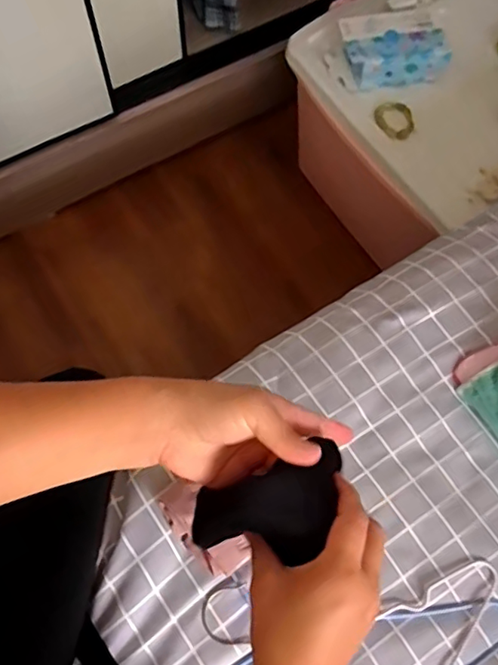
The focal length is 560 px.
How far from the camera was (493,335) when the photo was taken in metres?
0.64

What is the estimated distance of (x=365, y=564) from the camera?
33.9 centimetres

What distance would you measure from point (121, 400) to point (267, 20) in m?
1.21

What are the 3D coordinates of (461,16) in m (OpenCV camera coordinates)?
(0.396, -0.579, 1.118)

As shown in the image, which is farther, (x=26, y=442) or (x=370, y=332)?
(x=370, y=332)

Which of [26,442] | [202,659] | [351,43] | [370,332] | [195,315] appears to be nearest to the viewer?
[26,442]

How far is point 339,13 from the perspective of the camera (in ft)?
3.63

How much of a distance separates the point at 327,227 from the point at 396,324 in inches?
25.23

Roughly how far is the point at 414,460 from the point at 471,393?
10.0 cm

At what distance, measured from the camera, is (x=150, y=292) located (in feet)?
3.93

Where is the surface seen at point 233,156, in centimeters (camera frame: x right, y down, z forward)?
(-3.4, -39.6, 134.8)

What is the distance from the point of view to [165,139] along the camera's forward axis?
1.31 m

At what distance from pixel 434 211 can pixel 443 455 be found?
506mm

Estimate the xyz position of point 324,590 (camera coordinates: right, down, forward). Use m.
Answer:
(0.046, 0.156, 0.320)

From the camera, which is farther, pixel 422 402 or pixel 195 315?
pixel 195 315

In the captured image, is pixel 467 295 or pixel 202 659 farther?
pixel 467 295

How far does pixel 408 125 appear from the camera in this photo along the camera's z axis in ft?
3.31

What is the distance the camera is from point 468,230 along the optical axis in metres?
0.72

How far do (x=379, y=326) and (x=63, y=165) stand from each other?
0.83 metres

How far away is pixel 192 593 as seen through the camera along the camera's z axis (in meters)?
0.51

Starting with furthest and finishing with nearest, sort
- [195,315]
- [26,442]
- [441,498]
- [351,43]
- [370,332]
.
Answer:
[195,315] → [351,43] → [370,332] → [441,498] → [26,442]

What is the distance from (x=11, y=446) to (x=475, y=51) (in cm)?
108.2

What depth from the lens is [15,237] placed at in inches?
48.48
